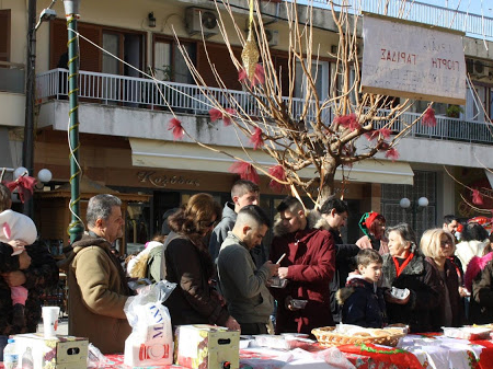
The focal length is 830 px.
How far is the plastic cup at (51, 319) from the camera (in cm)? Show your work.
Edge pixels: (50, 306), (50, 336)
True span: about 15.0 cm
Apparent span = 336 - 306 = 30 px
Distance = focal length * true span / apparent span = 830 * 15.0 / 30 = 415.0 cm
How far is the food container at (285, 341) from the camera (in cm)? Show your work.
Edge pixels: (254, 342), (316, 343)
True span: about 37.5 cm
Apparent span = sqrt((316 - 254)^2 + (343 - 342)^2) = 62 px
Distance = focal length * true span / apparent span = 830 * 37.5 / 62 = 502.0 cm
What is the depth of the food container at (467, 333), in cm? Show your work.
Edge pixels: (443, 333), (490, 333)
True span: about 33.5 cm
Apparent span = 490 - 443 = 47 px
Distance = focal length * true span / apparent span = 830 * 33.5 / 47 = 591.6 cm
